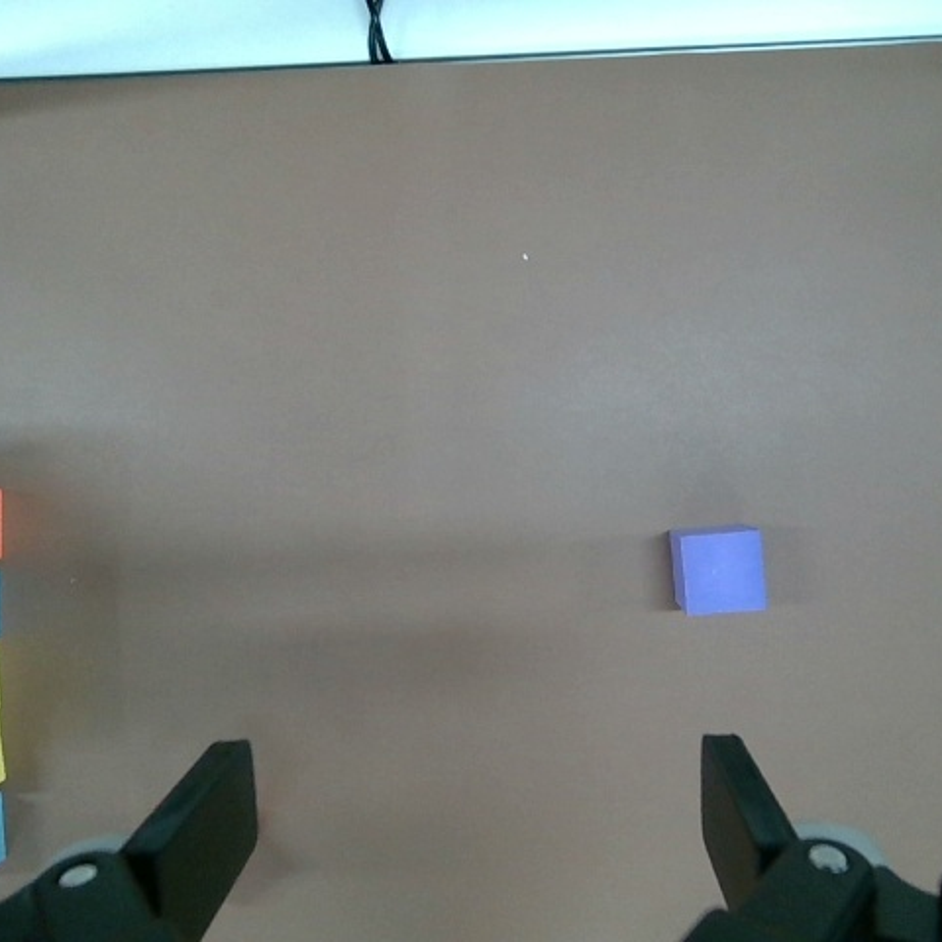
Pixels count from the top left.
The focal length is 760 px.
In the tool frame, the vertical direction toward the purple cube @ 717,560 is down.
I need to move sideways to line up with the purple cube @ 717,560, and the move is 15.4 cm right.
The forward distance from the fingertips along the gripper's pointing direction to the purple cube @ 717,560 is 39.4 cm.
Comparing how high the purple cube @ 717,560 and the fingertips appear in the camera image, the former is higher.
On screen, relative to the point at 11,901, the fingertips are higher.
